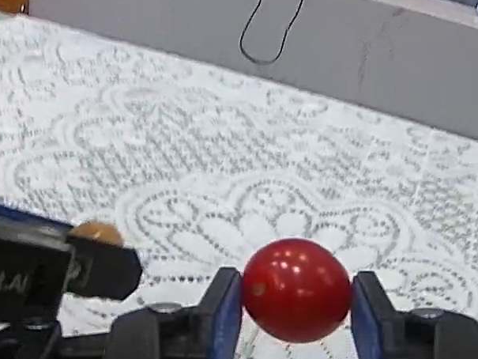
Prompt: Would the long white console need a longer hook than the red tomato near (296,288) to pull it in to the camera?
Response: yes

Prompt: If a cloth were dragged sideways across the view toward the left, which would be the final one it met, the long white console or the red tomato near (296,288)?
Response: the red tomato

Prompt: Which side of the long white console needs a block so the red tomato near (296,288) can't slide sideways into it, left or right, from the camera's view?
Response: left

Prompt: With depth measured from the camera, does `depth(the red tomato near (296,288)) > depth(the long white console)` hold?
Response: no

